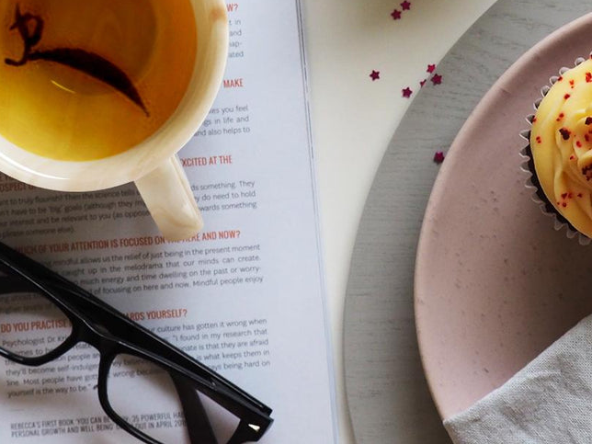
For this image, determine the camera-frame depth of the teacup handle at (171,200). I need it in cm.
41.9
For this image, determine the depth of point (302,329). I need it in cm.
45.3
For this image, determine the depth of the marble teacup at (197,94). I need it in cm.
41.3
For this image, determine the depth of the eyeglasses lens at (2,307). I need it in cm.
45.6
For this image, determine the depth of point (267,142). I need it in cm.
45.5
